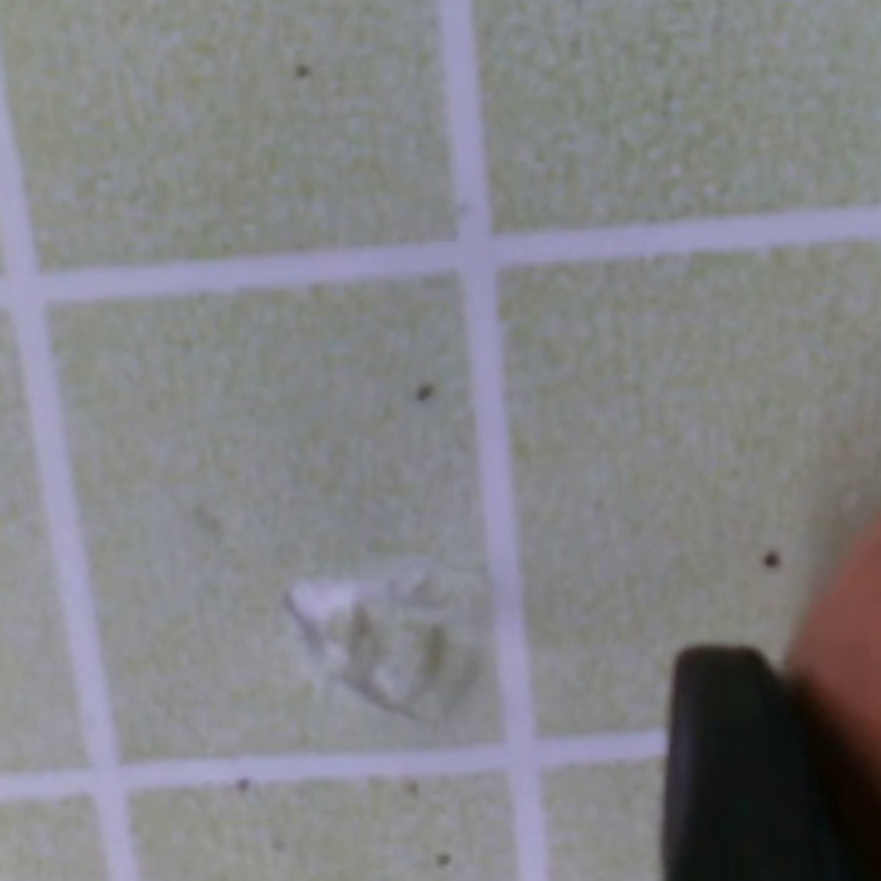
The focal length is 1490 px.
grip width for the small scuff = 17 mm
the small scuff depth from viewpoint = 142 mm
